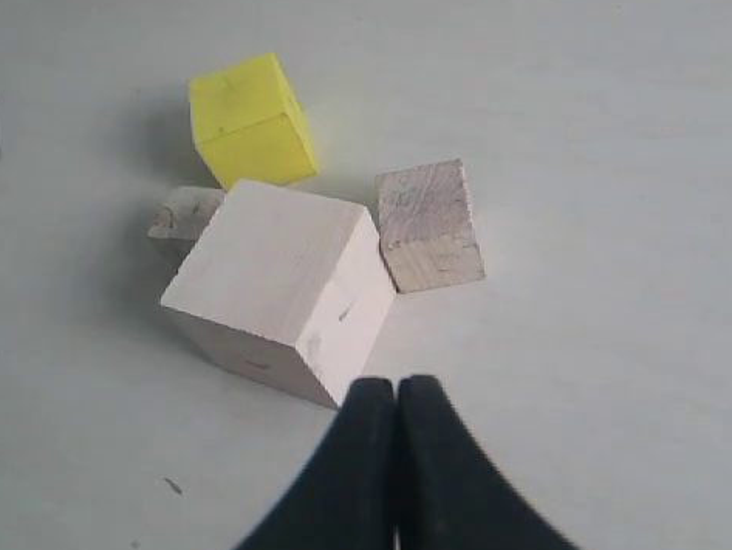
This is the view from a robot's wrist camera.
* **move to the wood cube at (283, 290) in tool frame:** left 47 mm / down 84 mm / forward 226 mm
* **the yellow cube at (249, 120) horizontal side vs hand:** left
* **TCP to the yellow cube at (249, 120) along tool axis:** 352 mm
